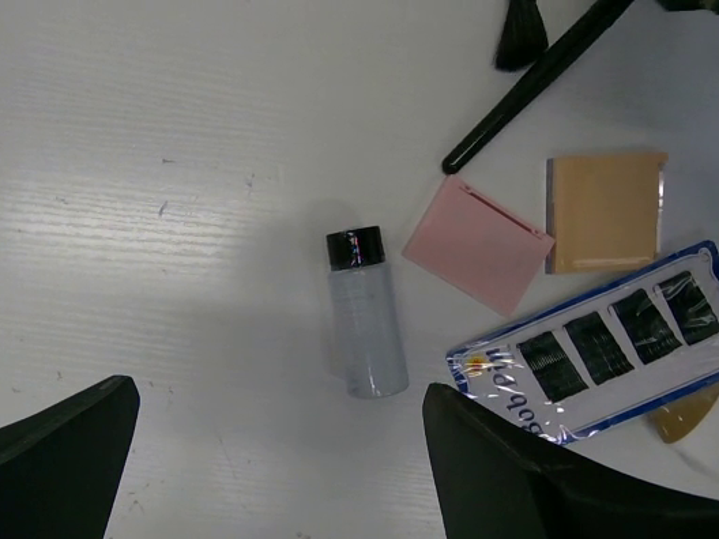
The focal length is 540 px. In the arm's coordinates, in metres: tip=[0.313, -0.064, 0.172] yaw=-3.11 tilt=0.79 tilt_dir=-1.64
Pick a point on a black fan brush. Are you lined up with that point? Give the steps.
Black fan brush: at (523, 44)
Spot straight below the gripper: (260, 332)
Error right in the image ≈ 0.142 m
Error up in the image ≈ 0.160 m
Image right, in the arm's axes = (cos(yaw), sin(yaw)) = (cos(-3.11), sin(-3.11)) = (-1.000, -0.032)
Image up, in the arm's axes = (-sin(yaw), cos(yaw)) = (0.032, -1.000)
Move = error right × image right + error up × image up = 0.142 × (-1.000, -0.032) + 0.160 × (0.032, -1.000) = (-0.137, -0.165) m
Goal = tip + move = (0.313, -0.064) + (-0.137, -0.165) = (0.176, -0.229) m
Distance to move = √((-0.137)² + (-0.165)²) = 0.214 m
Lined up (within 0.02 m)? 0.214 ≥ 0.02, so no
